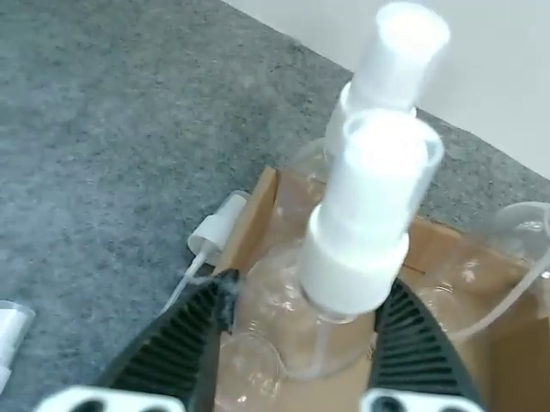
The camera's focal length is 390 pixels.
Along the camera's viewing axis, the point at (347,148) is 7 centimetres out.
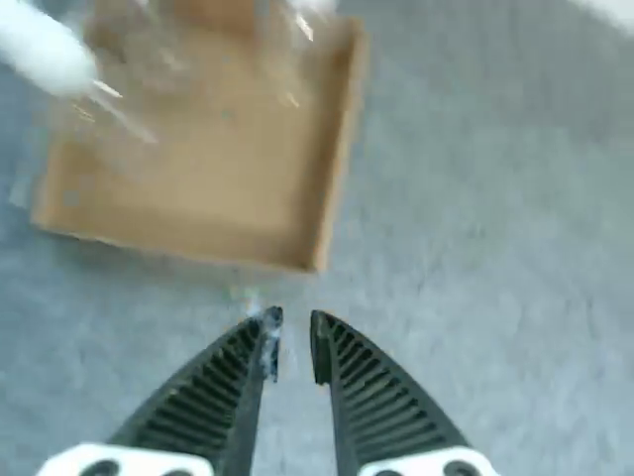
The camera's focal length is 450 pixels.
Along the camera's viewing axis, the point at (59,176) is 23 centimetres out.
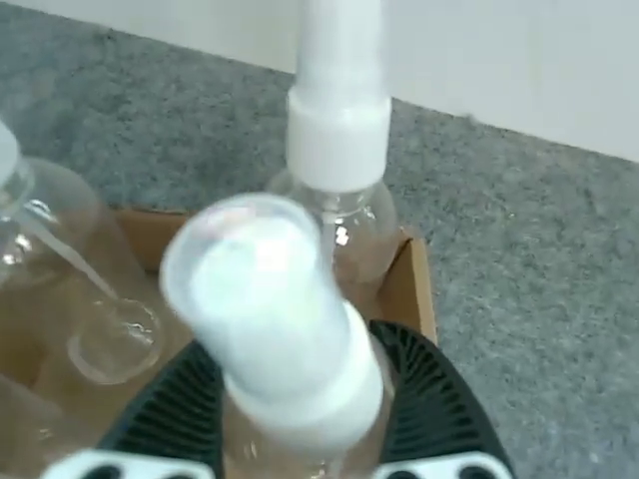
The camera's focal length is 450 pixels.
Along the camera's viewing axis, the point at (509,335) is 20 centimetres out.
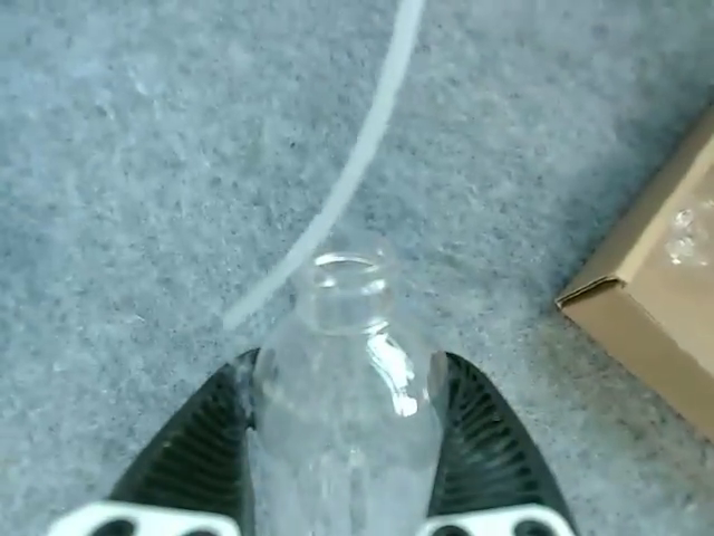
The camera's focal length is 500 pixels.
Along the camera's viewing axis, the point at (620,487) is 18 centimetres out.
